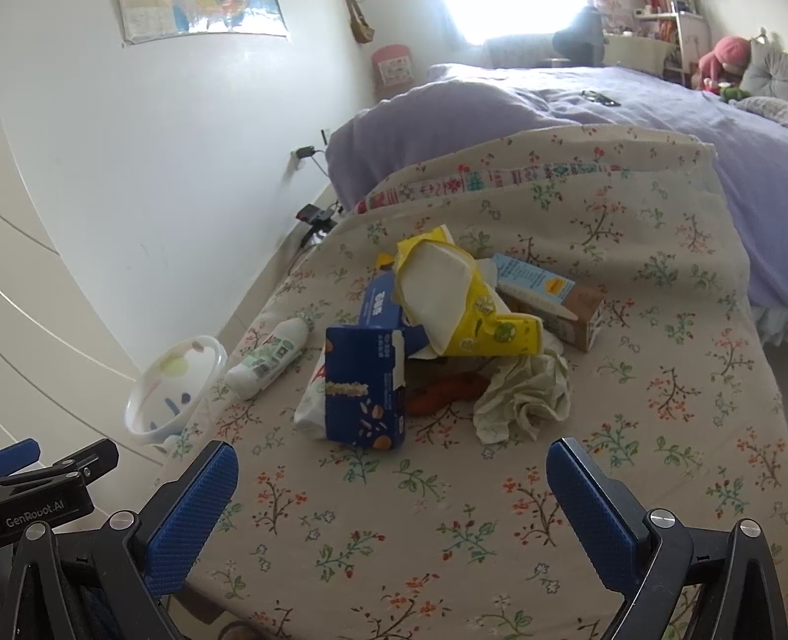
Prompt: Can you tell me if the blue box located at (365,358) is too wide for a gripper that opens to 5.1 inches? Format: JSON
Response: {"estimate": false}

Prompt: what move in the camera's directions, left/right, up/down and forward/back, gets the blue box located at (365,358) to where the floral cloth located at (447,536) is? (in inches) Positive means right and down and forward. Format: JSON
Response: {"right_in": 2.0, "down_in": 4.0, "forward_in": -1.9}

